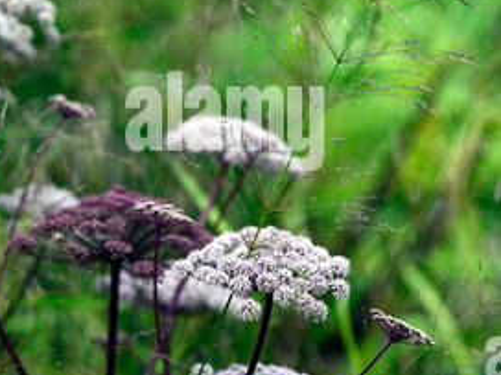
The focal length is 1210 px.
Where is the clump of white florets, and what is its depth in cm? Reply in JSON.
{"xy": [269, 271], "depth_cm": 79.0}
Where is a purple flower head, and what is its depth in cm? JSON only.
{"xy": [113, 230], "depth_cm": 89.3}
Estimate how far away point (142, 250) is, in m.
0.911
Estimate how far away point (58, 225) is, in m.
0.898
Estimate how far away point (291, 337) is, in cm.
132.8
